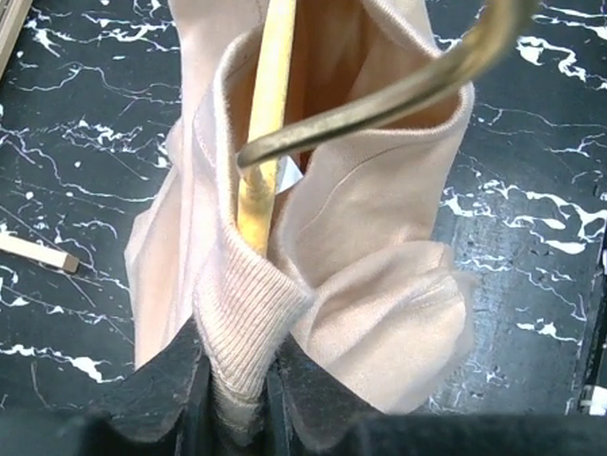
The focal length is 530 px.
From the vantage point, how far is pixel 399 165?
0.609 ft

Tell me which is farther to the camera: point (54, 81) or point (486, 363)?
point (54, 81)

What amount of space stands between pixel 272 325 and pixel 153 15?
439 millimetres

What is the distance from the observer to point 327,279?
177 mm

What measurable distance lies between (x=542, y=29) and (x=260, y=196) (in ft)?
1.374

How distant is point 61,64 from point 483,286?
40.0cm

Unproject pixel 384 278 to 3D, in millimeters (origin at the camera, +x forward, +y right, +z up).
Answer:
(183, 27, -17)

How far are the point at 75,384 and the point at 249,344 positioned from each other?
348 millimetres

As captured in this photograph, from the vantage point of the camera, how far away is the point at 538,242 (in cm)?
41.2

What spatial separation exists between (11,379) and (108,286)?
107 millimetres

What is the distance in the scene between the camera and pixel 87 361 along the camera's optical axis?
1.297 ft

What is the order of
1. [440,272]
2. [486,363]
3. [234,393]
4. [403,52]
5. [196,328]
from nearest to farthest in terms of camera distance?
1. [234,393]
2. [196,328]
3. [403,52]
4. [440,272]
5. [486,363]

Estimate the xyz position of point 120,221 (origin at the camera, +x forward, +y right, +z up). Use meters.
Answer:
(0.422, -0.149, 0.006)

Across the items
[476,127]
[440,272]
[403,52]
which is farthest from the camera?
[476,127]

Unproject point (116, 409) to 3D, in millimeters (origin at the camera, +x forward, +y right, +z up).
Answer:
(75, -28, -27)

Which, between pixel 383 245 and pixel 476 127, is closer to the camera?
pixel 383 245

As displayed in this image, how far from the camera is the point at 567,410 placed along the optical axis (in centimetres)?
38.2

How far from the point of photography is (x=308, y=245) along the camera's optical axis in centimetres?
17.8

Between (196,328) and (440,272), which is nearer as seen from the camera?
(196,328)

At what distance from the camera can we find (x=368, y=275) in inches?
7.05

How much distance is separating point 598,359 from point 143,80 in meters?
0.415

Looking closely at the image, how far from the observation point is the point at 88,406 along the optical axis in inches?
15.21

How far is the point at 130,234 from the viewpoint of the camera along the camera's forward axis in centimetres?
41.8
